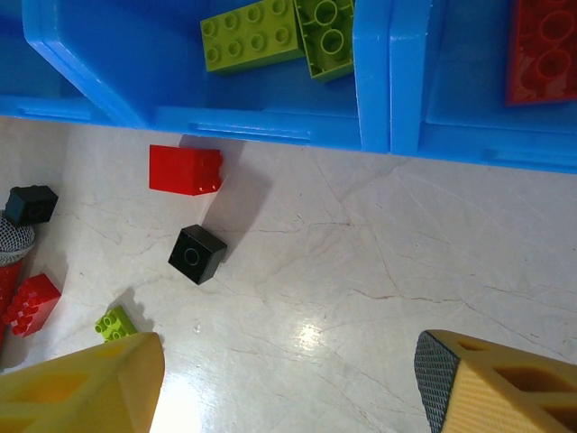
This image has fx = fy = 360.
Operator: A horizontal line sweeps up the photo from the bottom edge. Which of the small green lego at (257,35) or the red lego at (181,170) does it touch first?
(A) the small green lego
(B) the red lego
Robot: B
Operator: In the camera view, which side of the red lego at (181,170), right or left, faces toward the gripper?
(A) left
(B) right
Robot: B
